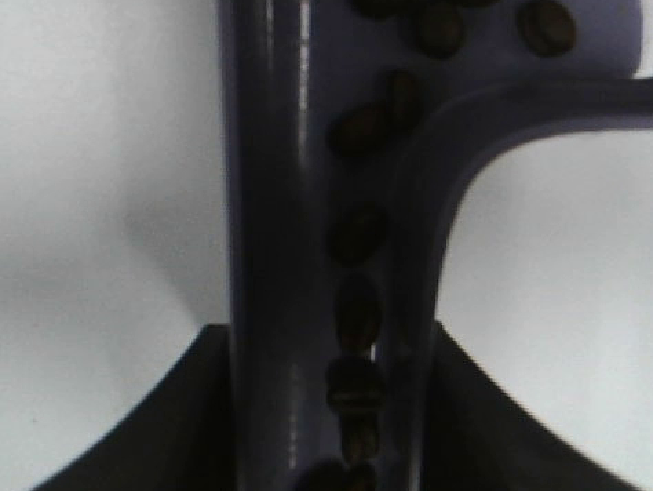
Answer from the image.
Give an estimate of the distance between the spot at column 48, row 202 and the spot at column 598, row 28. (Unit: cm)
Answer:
Measured in 3D, the distance from the spot at column 48, row 202 to the spot at column 598, row 28 is 10.4 cm.
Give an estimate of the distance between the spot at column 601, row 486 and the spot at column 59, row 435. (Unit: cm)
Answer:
Measured in 3D, the distance from the spot at column 601, row 486 to the spot at column 59, row 435 is 10.6 cm.
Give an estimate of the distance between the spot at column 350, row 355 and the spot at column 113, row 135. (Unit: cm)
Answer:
Measured in 3D, the distance from the spot at column 350, row 355 to the spot at column 113, row 135 is 5.9 cm.
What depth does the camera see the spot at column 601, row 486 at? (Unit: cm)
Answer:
The z-distance from the camera to the spot at column 601, row 486 is 7.4 cm.
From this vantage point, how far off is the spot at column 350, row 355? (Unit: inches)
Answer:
From where the picture was taken, the spot at column 350, row 355 is about 5.1 in away.
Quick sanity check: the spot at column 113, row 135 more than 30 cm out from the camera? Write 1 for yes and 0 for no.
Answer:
0
